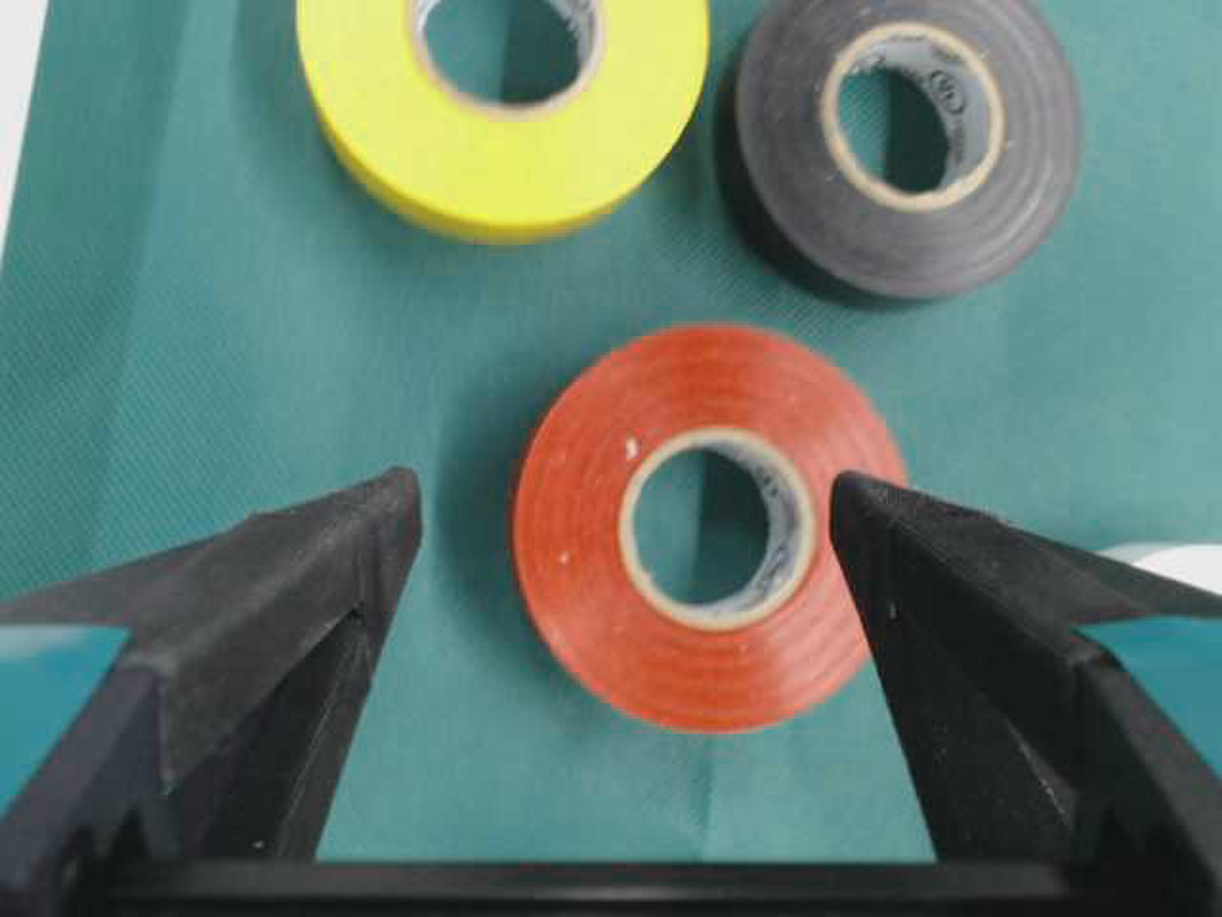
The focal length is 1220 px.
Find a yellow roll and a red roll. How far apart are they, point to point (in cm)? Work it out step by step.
Yellow roll: pixel (478, 170), depth ≈ 21.9 cm
Red roll: pixel (736, 663), depth ≈ 22.1 cm
Difference in the image plane ≈ 10.0 cm
Depth difference = 22.1 - 21.9 = 0.2 cm
Distance = sqrt(difference in the image plane^2 + depth difference^2) = sqrt(10.0^2 + 0.2^2) = 10.0 cm
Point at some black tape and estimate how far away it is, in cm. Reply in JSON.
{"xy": [930, 247], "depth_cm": 23.3}
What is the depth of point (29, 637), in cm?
9.6
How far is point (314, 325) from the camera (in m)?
0.228
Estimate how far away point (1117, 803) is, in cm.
9.3
